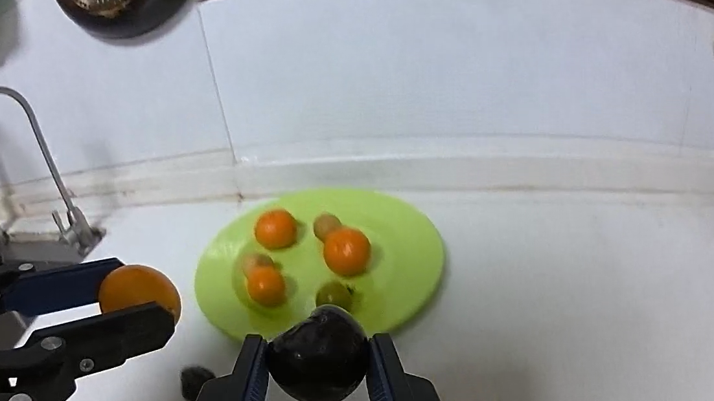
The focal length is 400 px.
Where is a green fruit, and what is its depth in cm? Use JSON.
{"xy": [334, 293], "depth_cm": 29.3}
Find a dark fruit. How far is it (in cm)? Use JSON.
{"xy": [319, 360], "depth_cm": 10.6}
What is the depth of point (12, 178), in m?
0.58
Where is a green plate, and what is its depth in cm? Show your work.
Pixel: (406, 267)
Opposite edges: (197, 268), (444, 257)
Apparent size = sqrt((444 - 197)**2 + (268 - 257)**2) = 247 px
True size ~ 22.0 cm
Distance from the camera = focal length * true size / apparent size = 400 * 22.0 / 247 = 35.6 cm
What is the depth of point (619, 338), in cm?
23.4
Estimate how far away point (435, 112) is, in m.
0.40
